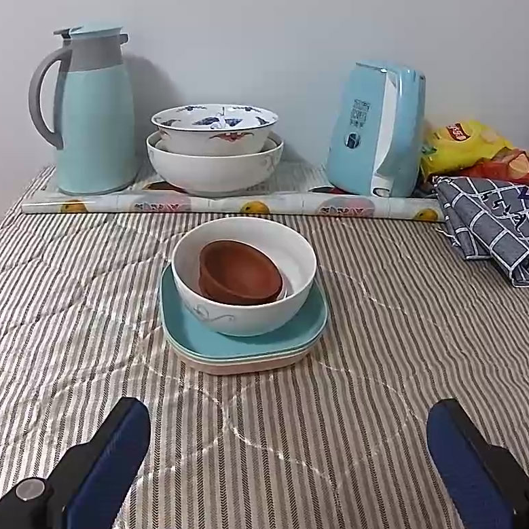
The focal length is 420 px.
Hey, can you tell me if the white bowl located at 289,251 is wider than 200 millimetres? No.
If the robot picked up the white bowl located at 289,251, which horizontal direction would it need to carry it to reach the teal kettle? Left.
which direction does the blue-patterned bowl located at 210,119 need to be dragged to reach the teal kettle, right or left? Left.
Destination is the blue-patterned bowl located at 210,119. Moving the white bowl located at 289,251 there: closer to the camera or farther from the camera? Farther.
